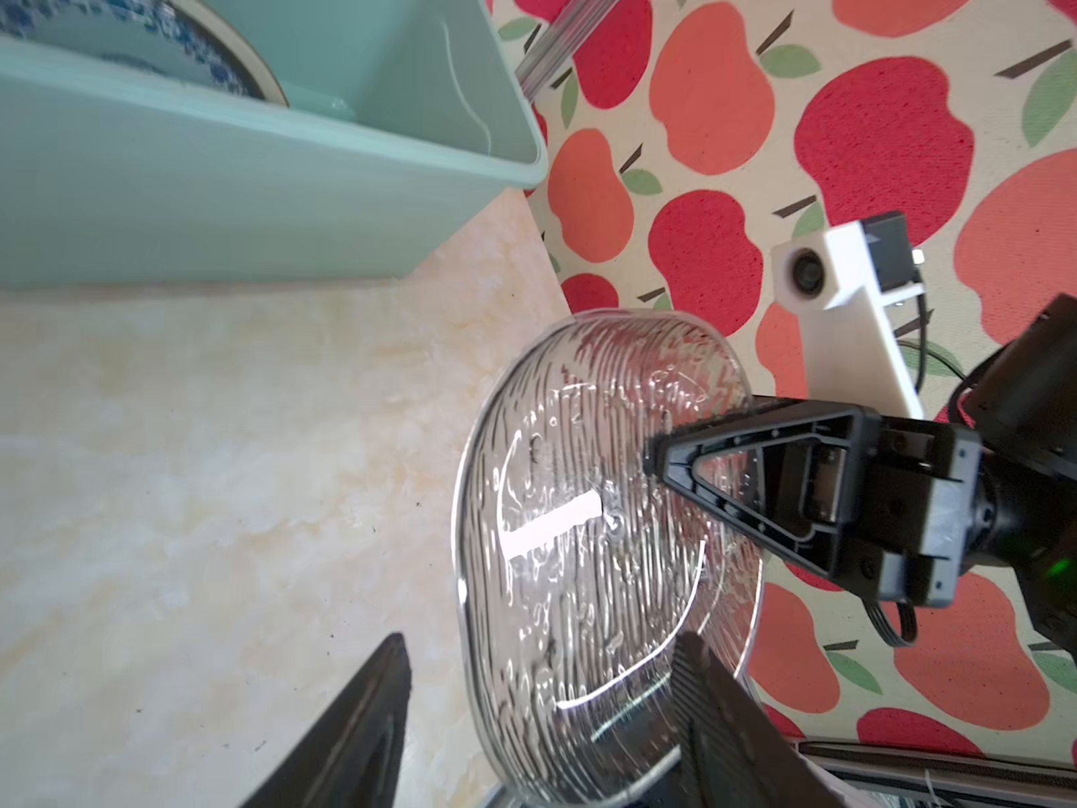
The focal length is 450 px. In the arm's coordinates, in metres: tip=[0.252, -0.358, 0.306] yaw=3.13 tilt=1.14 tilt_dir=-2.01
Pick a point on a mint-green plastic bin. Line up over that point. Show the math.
Mint-green plastic bin: pixel (97, 172)
Going straight down, the gripper lands at: (453, 659)
Offset right in the image ≈ -0.134 m
Offset up in the image ≈ 0.190 m
Image right, in the arm's axes = (cos(yaw), sin(yaw)) = (cos(3.13), sin(3.13)) = (-1.000, 0.012)
Image up, in the arm's axes = (-sin(yaw), cos(yaw)) = (-0.012, -1.000)
Move = offset right · image right + offset up · image up = -0.134 · (-1.000, 0.012) + 0.190 · (-0.012, -1.000) = (0.132, -0.192) m
New position = tip + move = (0.252, -0.358) + (0.132, -0.192) = (0.384, -0.550) m
Distance to move = √(0.132² + (-0.192)²) = 0.233 m
Lined up to begin with (within 0.02 m)? 0.233 ≥ 0.02, so no
